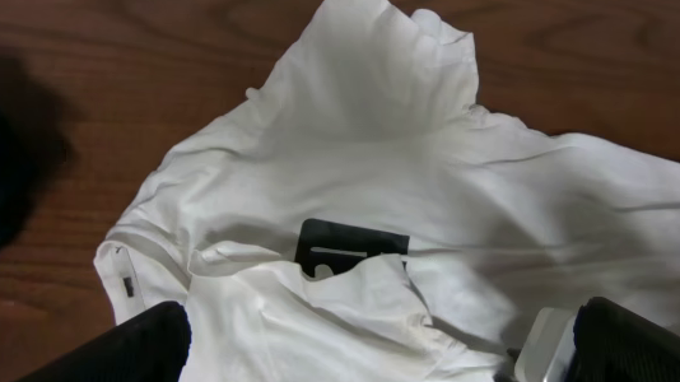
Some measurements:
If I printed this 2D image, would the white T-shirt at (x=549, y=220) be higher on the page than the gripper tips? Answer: Yes.
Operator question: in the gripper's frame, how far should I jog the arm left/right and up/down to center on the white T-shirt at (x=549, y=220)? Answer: Shift 145mm to the right and 123mm down.
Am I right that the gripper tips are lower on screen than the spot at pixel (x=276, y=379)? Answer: No.
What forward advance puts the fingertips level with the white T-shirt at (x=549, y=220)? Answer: That'd be 237mm.
